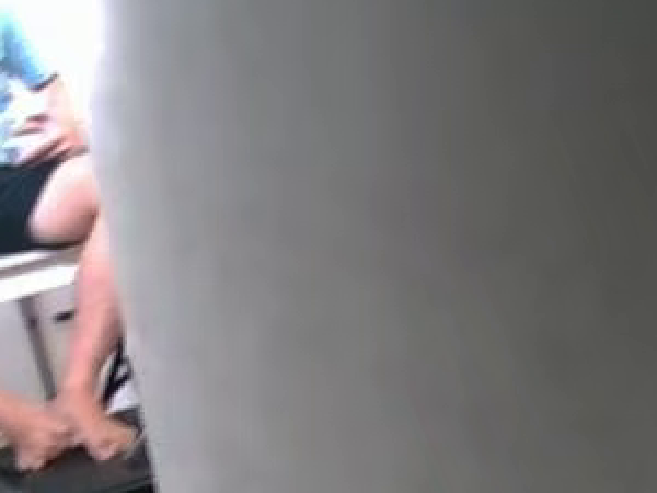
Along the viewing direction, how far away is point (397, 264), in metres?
0.045 metres

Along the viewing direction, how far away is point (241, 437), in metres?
0.053 metres

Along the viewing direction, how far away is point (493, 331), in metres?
0.045 metres

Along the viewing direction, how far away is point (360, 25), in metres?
0.043 metres

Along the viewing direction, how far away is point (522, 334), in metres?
0.044 metres

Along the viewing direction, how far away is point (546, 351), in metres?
0.044 metres

